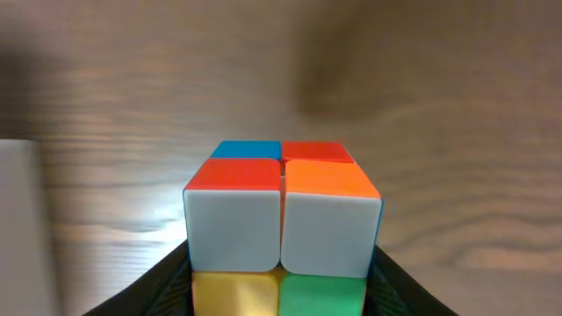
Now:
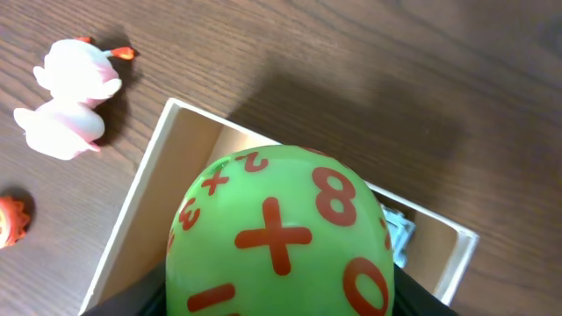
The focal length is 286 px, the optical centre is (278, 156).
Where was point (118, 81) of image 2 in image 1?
out of view
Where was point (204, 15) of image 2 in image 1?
out of view
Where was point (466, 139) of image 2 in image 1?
[48, 40]
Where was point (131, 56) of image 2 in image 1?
out of view
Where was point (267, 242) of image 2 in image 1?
moved
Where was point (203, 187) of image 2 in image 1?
moved
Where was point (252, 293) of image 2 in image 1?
moved
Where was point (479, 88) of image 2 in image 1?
out of view
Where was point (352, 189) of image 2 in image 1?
moved
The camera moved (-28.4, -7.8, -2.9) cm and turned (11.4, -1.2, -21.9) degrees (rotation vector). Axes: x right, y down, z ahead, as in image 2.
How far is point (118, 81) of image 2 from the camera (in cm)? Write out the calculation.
Match in image 1: out of view, so can't triangulate
Estimated depth ≈ 25.9 cm
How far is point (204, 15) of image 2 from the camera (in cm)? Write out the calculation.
Match in image 1: out of view, so can't triangulate
Estimated depth ≈ 27.2 cm
